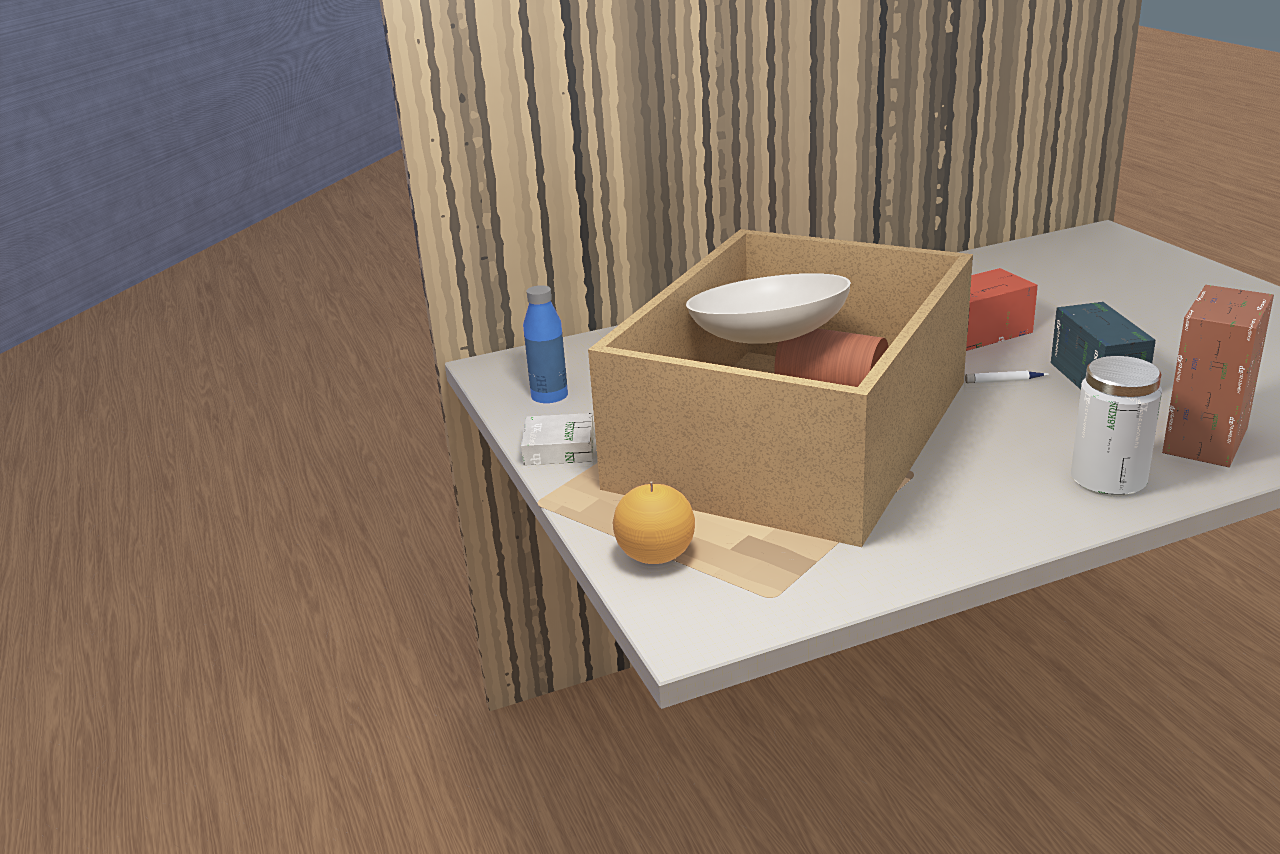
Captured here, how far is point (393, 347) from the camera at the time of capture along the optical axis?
129.17 inches

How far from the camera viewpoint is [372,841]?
1.72 meters

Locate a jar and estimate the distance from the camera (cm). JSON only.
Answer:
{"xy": [1116, 425], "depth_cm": 122.5}

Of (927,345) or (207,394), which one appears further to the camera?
(207,394)

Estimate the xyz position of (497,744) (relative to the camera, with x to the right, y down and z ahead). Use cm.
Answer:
(-22.2, 49.4, 188.5)

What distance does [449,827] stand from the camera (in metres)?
1.74

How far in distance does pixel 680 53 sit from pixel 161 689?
1.35m

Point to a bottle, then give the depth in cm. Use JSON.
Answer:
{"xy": [544, 347], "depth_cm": 150.3}

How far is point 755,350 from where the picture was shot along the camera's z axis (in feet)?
5.33

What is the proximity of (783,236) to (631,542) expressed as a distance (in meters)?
0.54

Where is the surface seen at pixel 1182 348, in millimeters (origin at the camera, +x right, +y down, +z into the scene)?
(572, -83, 1279)

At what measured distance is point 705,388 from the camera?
1.21 metres

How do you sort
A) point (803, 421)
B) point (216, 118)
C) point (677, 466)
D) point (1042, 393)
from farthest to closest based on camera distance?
point (216, 118), point (1042, 393), point (677, 466), point (803, 421)

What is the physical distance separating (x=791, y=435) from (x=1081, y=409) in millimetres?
316

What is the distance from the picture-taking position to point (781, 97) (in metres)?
1.70

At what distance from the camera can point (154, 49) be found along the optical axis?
12.461ft

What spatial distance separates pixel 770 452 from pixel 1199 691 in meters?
1.08

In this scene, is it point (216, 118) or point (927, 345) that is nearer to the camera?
point (927, 345)

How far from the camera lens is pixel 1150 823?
167.0cm
